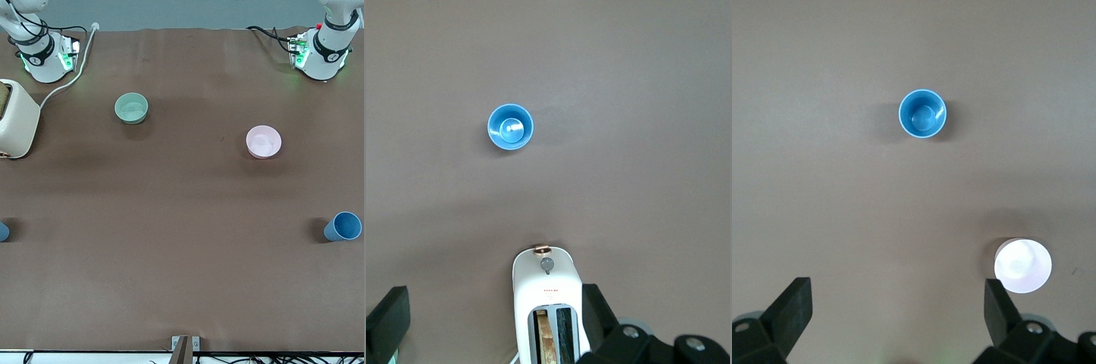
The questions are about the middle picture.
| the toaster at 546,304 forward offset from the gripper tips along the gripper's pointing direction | 0.332 metres. |
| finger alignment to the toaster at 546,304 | 0.070 metres to the right, 0.195 metres down. |
